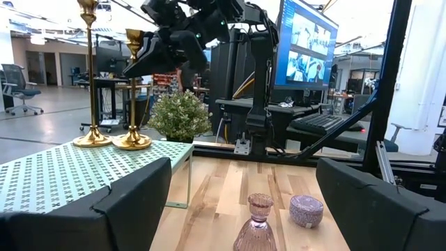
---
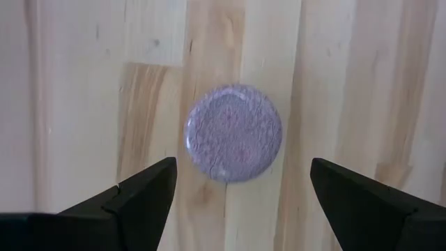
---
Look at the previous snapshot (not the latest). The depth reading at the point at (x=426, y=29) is 311.0 cm.
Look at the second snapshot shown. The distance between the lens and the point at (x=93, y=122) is 16.3 cm.
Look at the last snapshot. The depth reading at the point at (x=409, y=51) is 20.1 cm.
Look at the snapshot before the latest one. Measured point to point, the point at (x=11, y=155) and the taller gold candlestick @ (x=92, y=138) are 282.9 cm apart.
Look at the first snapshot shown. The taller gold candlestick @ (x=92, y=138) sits 33.8 cm from the camera.
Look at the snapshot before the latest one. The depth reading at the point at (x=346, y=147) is 91.0 cm.
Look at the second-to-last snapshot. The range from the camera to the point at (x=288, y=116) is 122.5 cm.
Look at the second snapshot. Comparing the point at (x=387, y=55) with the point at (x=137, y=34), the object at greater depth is the point at (x=387, y=55).
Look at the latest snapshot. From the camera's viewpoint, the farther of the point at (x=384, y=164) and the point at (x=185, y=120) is the point at (x=384, y=164).
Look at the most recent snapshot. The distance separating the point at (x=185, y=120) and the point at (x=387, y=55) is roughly 18.6 cm.
